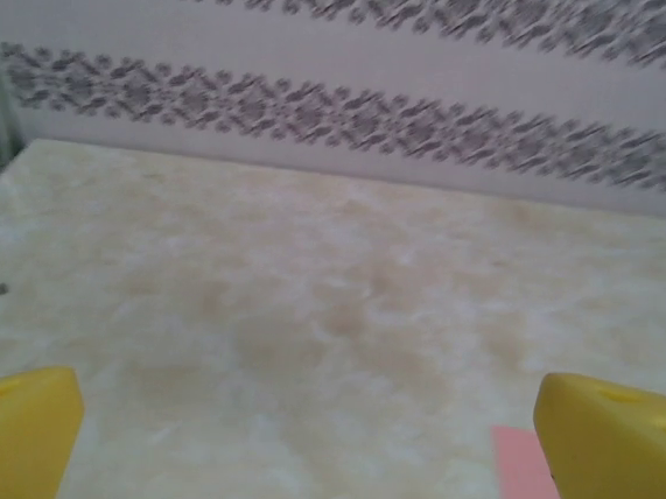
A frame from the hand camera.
<question>To line the hand up with the sheet @ (519, 464), how far left or right, and how far up or down? Reply in plain English.</question>
<answer>For a straight-on approach to the sheet @ (519, 464), shift the end effector 142 millimeters to the right and 206 millimeters down.</answer>
<question>how much further does the gripper need to advance to be level with the sheet @ (519, 464)
Reply in plain English.</question>
<answer>Along the tool axis, the sheet @ (519, 464) sits beyond the tool tip by 135 millimeters.</answer>
